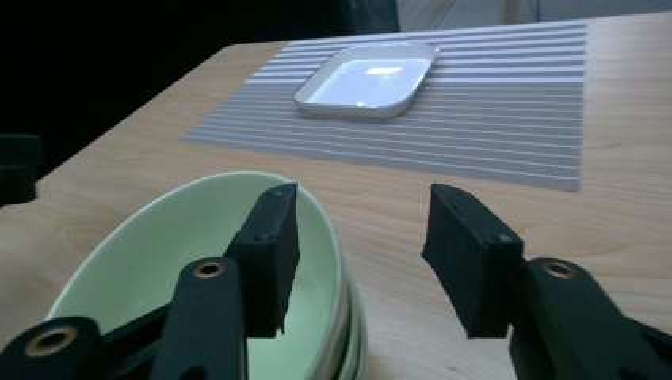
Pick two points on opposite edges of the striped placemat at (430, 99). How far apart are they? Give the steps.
Real size ≈ 43.6 cm
Opposite edges: (235, 92), (580, 105)
Size in pixels = √((580 − 235)² + (105 − 92)²) = 345 px
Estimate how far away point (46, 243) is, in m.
0.37
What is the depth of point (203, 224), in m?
0.17
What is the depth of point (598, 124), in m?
0.28
